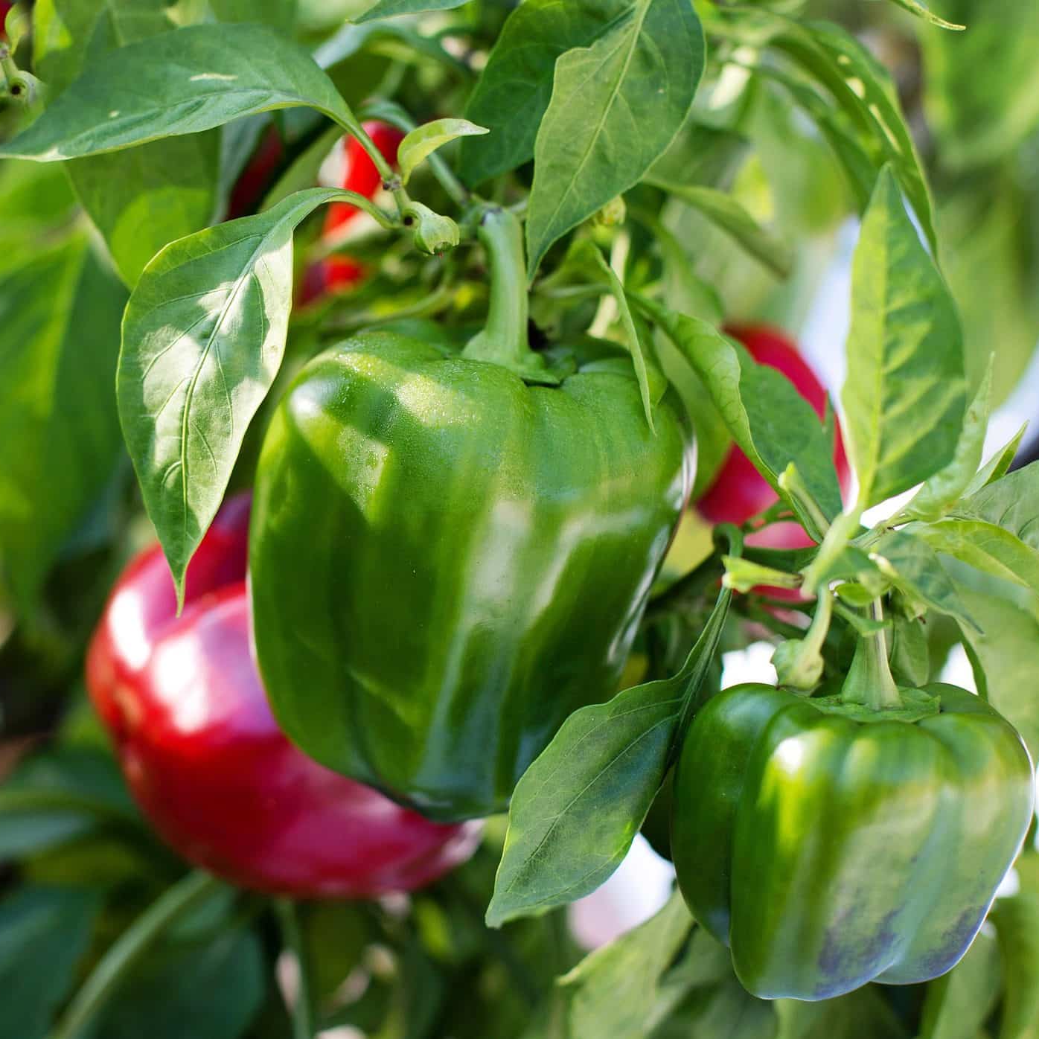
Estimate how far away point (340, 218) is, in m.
0.536
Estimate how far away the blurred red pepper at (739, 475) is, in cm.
53.7
